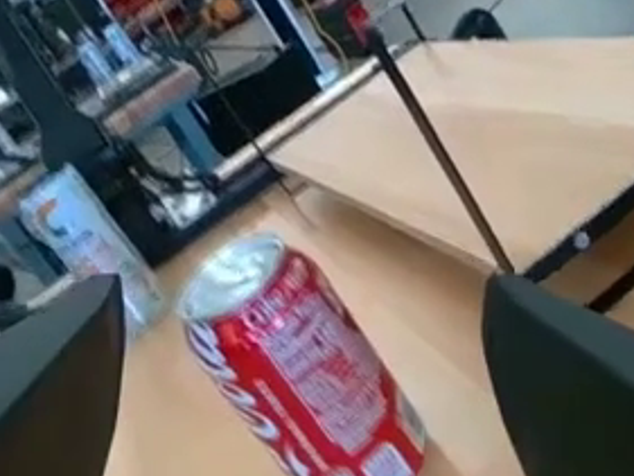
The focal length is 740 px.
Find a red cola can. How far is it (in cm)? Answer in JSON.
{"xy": [280, 348], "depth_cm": 28.8}
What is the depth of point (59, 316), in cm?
8.7
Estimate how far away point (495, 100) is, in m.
0.516
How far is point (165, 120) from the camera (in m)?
2.310
